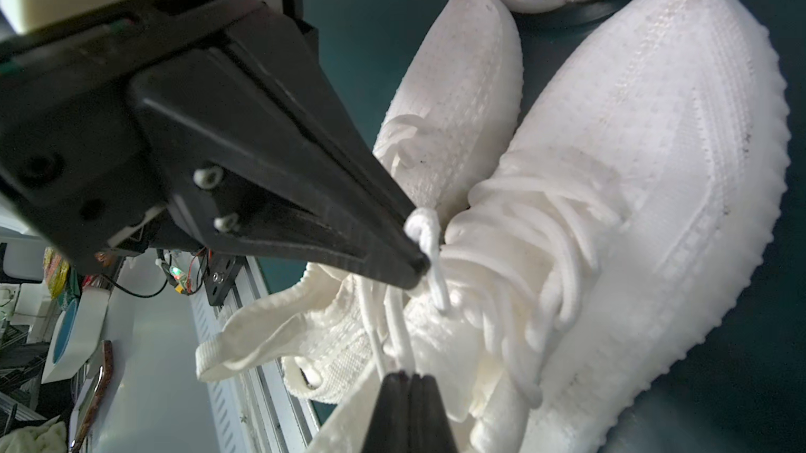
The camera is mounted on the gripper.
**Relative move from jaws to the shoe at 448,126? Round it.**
right by 0.02 m; up by 0.04 m; forward by 0.12 m

